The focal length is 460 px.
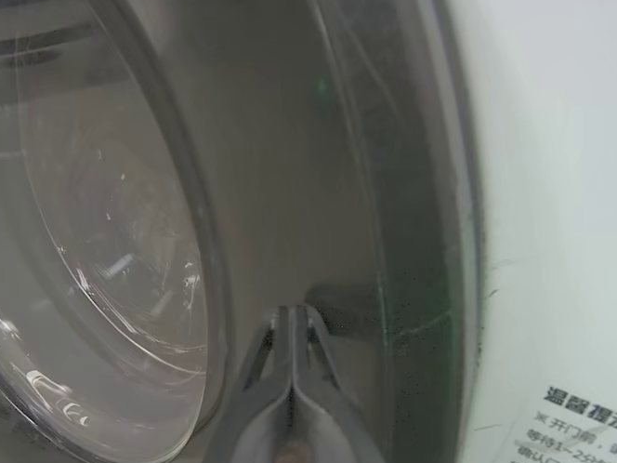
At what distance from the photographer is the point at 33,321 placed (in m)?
0.31

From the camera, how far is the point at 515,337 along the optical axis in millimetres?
116

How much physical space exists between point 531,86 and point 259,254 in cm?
7.3

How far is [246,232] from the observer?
0.12m

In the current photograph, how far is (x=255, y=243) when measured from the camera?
120mm

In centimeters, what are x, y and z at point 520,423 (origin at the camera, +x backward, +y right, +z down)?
(-12.3, 5.6, 5.1)

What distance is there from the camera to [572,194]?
0.10m

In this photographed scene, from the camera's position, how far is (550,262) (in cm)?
10.6

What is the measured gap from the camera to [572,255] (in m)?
0.10

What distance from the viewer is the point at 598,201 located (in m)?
0.10

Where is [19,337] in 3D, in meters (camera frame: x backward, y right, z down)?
(-0.306, -0.206, 0.076)

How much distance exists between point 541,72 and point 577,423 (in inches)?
3.29

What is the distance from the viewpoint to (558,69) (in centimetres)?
9.3

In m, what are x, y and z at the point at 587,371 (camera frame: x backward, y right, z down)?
(-0.109, 0.065, 0.033)
